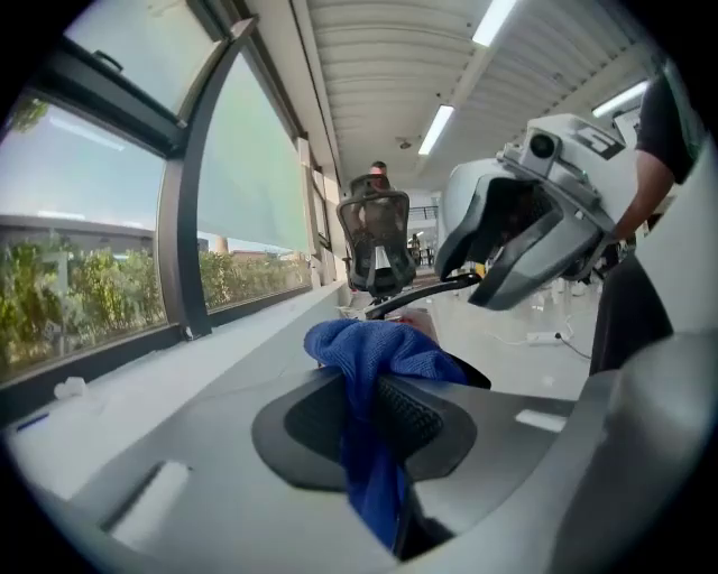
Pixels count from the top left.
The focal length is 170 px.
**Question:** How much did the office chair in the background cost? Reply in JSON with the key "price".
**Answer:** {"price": "can't tell from the photo"}

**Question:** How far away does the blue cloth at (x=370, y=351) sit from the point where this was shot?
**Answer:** 9.2 centimeters

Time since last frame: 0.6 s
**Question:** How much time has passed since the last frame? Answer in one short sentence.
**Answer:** It has been 0.6 s since the last frame.

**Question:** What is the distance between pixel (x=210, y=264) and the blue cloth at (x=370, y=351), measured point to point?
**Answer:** 75.3 centimeters

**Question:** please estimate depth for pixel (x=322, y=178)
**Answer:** 289.7 centimeters

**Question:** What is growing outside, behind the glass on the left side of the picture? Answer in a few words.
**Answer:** Green bushes

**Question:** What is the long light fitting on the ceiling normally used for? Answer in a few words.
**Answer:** Lighting up the room

